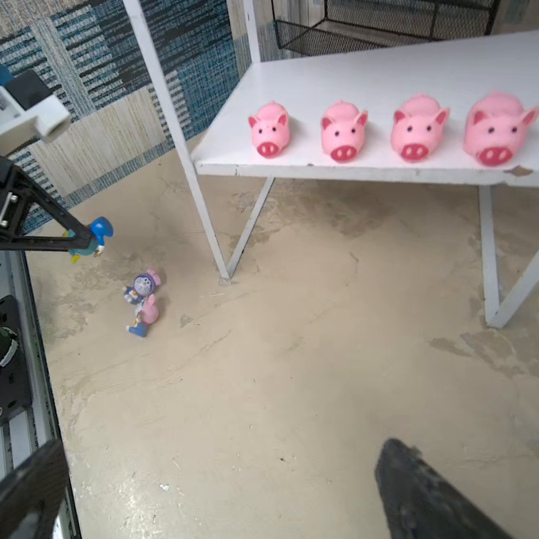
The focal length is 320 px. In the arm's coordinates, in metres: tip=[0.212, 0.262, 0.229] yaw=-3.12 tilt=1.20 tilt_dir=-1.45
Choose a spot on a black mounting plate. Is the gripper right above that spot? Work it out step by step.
Black mounting plate: pixel (21, 388)
Where the gripper would land: (285, 535)
Error right in the picture ≈ -0.301 m
Error up in the picture ≈ 0.141 m
Picture right, in the arm's axes = (cos(yaw), sin(yaw)) = (cos(-3.12), sin(-3.12)) = (-1.000, -0.022)
Picture up, in the arm's axes = (-sin(yaw), cos(yaw)) = (0.022, -1.000)
Move = error right × picture right + error up × picture up = -0.301 × (-1.000, -0.022) + 0.141 × (0.022, -1.000) = (0.304, -0.134) m
New position = tip + move = (0.212, 0.262) + (0.304, -0.134) = (0.516, 0.128) m
Length of the move = √(0.304² + (-0.134)²) = 0.332 m
Lined up (within 0.02 m)? 0.332 ≥ 0.02, so no
